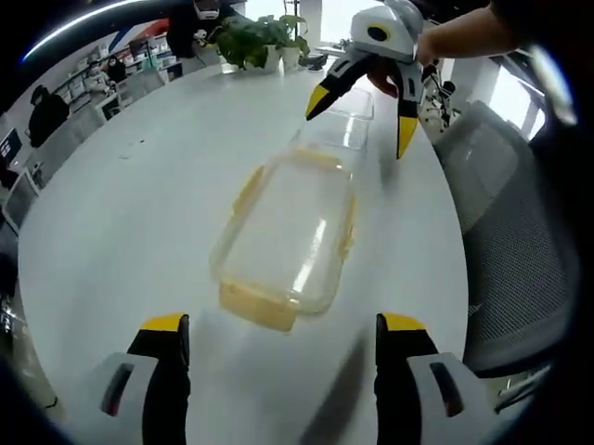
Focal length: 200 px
How far from the camera would you say the surface at (374, 113) is in metres? Roughly is fine. Answer in JSON. Answer: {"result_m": 0.38}
Find the distance between the surface at (386, 106) and the camera. Report lengths in metres. Roughly is fine. Answer in JSON. Answer: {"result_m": 0.43}
Say the depth of the surface at (448, 136). Report lengths in metres. Roughly is fine. Answer in JSON. Answer: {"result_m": 0.29}
I want the depth gap: how far behind the surface at (341, 383) is the surface at (338, 121) in metres? Roughly is fine. Answer in JSON. Answer: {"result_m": 0.22}
Now determine: the surface at (255, 349) or the surface at (282, 263), which is farther from the camera? Answer in JSON. Answer: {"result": "surface at (282, 263)"}
